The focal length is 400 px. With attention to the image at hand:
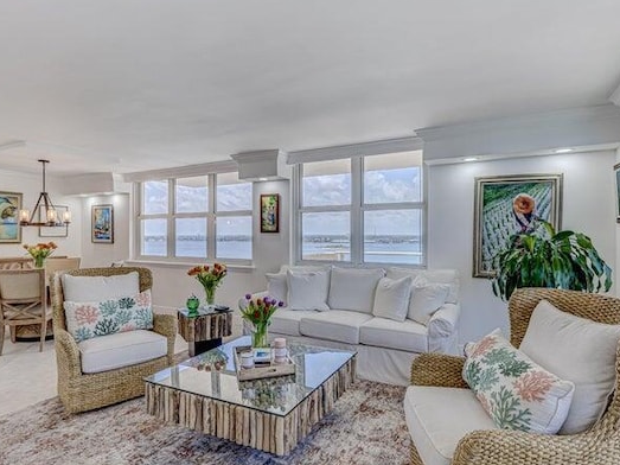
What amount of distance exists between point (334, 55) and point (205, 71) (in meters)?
0.83

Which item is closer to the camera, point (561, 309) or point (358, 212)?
point (561, 309)

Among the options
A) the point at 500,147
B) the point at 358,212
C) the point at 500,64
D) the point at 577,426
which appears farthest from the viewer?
the point at 358,212

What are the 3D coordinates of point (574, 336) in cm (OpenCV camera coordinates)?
(111, 44, 167)

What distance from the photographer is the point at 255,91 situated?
2.83 metres

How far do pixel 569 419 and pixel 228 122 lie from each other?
3230 millimetres

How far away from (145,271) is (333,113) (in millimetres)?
2206

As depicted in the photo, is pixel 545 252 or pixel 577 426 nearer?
pixel 577 426

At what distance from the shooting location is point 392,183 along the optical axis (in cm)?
452

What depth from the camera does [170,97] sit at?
2959 mm

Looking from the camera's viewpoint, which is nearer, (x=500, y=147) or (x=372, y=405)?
(x=372, y=405)

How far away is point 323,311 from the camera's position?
13.3 feet

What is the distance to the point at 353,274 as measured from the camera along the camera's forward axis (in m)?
4.15

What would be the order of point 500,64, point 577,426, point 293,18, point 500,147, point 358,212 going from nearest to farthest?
point 577,426, point 293,18, point 500,64, point 500,147, point 358,212

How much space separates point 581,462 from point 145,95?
3187mm

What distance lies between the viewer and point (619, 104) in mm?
2836

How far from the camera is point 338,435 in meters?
2.50

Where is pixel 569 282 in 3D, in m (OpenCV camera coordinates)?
(1.76, 0.34, 2.69)

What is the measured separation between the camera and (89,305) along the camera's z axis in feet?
10.0

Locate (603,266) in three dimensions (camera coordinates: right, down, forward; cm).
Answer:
(200, 23, 269)

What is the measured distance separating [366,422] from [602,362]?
1.57 meters

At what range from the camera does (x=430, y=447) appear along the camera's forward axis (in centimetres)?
156

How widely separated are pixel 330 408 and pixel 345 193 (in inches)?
114
